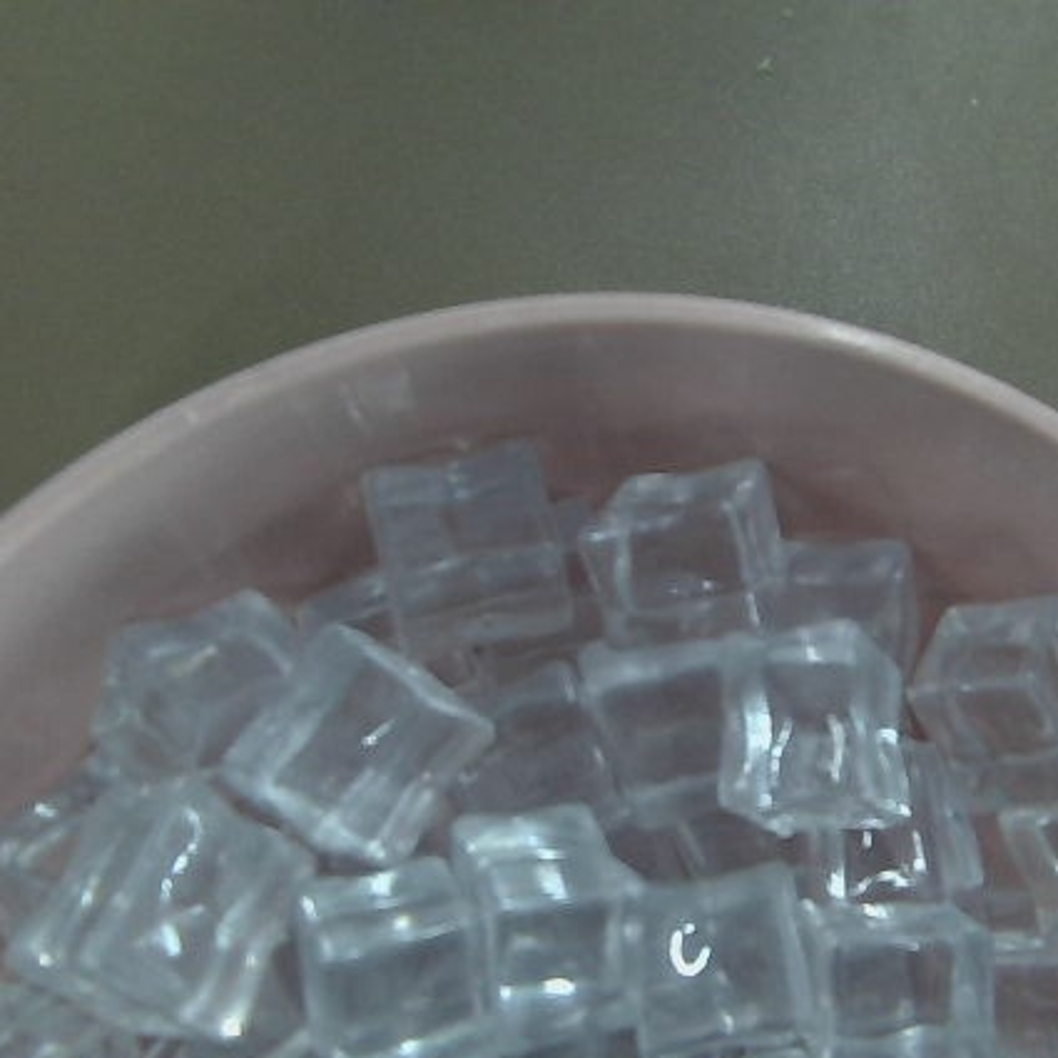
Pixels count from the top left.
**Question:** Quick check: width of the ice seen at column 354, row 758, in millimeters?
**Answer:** Close to 25 millimeters.

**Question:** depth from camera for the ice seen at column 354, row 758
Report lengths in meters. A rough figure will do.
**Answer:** Roughly 0.15 meters.

